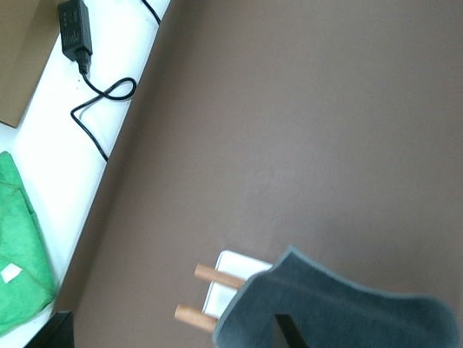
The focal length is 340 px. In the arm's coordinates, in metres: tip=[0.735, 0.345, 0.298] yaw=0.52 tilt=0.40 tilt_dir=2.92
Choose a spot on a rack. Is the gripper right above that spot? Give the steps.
Rack: at (229, 285)
Spot straight below the gripper: (242, 283)
Error right in the picture ≈ -0.015 m
Error up in the picture ≈ -0.003 m
Picture right, in the arm's axes = (cos(yaw), sin(yaw)) = (cos(0.52), sin(0.52)) = (0.868, 0.497)
Picture up, in the arm's axes = (-sin(yaw), cos(yaw)) = (-0.497, 0.868)
Move = error right × picture right + error up × picture up = -0.015 × (0.868, 0.497) + (-0.003) × (-0.497, 0.868) = (-0.012, -0.010) m
Goal = tip + move = (0.735, 0.345) + (-0.012, -0.010) = (0.723, 0.335) m
Length of the move = √((-0.012)² + (-0.010)²) = 0.016 m
Lined up (within 0.02 m)? 0.016 < 0.02, so yes
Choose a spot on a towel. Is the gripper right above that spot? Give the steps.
Towel: at (344, 327)
Spot straight below the gripper: (242, 283)
Error right in the picture ≈ 0.094 m
Error up in the picture ≈ -0.040 m
Picture right, in the arm's axes = (cos(yaw), sin(yaw)) = (cos(0.52), sin(0.52)) = (0.868, 0.497)
Picture up, in the arm's axes = (-sin(yaw), cos(yaw)) = (-0.497, 0.868)
Move = error right × picture right + error up × picture up = 0.094 × (0.868, 0.497) + (-0.040) × (-0.497, 0.868) = (0.101, 0.012) m
Goal = tip + move = (0.735, 0.345) + (0.101, 0.012) = (0.836, 0.357) m
Length of the move = √(0.101² + 0.012²) = 0.102 m
Lined up (within 0.02 m)? 0.102 ≥ 0.02, so no
